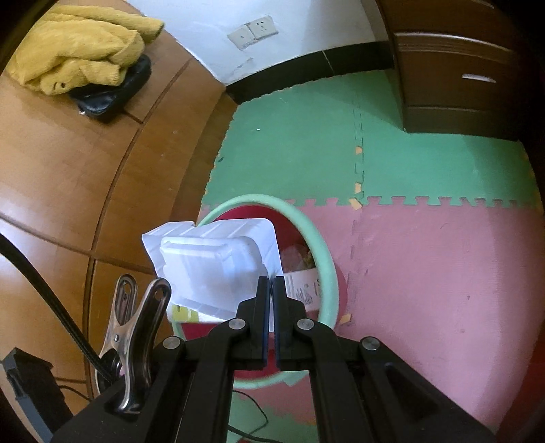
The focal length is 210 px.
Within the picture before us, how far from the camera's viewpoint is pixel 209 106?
699mm

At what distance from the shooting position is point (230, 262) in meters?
0.120

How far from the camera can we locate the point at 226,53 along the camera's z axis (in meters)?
0.592

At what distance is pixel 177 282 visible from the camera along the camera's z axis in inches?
5.87

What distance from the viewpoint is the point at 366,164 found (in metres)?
0.460

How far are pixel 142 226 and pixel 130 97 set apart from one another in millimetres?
367

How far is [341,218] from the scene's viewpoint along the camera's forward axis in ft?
1.496

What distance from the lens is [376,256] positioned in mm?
389

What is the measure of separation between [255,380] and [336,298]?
129mm

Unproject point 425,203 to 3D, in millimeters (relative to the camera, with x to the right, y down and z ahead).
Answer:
(328, -55, 360)

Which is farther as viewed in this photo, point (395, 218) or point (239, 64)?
point (239, 64)

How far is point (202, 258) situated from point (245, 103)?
3.083 ft

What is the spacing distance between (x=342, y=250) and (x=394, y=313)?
0.175 metres

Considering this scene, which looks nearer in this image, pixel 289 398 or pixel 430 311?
pixel 430 311

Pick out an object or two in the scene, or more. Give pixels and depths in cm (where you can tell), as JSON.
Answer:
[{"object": "bin", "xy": [320, 245], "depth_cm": 19.7}, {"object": "yellow cloth", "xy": [78, 48]}, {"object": "clear plastic blister tray", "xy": [215, 269]}]

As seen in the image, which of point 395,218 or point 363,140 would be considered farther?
point 363,140

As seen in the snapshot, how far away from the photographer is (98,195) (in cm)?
39.7

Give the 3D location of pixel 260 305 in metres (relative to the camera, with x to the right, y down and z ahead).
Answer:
(-0.005, 0.035, 0.091)
